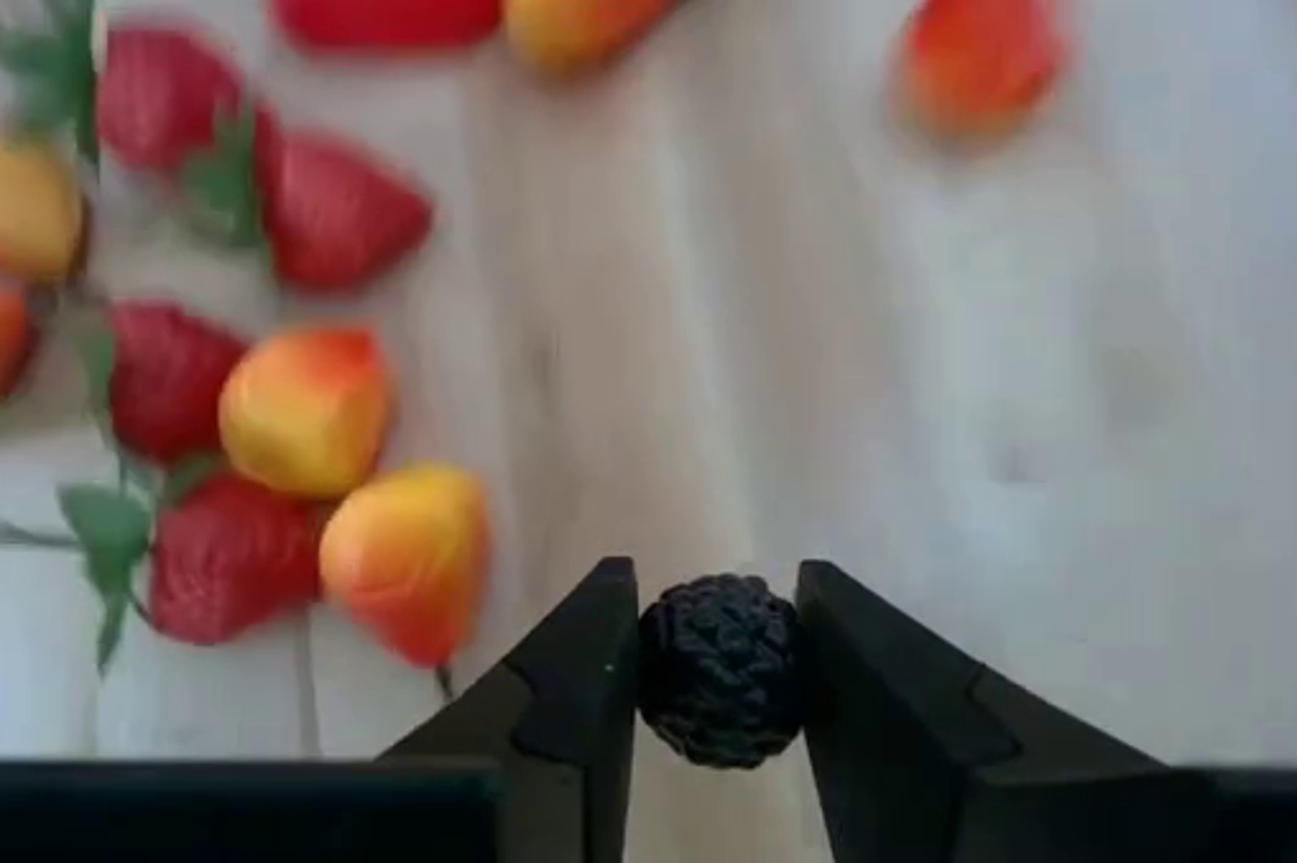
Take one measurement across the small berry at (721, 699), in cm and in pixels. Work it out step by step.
Physical span ≈ 2.2 cm
Edge pixels: (721, 575), (721, 767)
Span in the image = 767 - 575 = 192 px
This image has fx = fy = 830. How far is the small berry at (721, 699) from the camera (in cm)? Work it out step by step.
Distance = focal length · physical span / span in the image = 830 · 2.2 / 192 = 9.5 cm
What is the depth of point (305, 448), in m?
0.143
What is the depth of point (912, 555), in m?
0.154
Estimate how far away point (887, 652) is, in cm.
7.7
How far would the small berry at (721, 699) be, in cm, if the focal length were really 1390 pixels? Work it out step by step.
Distance = focal length · physical span / span in the image = 1390 · 2.2 / 192 = 15.9 cm
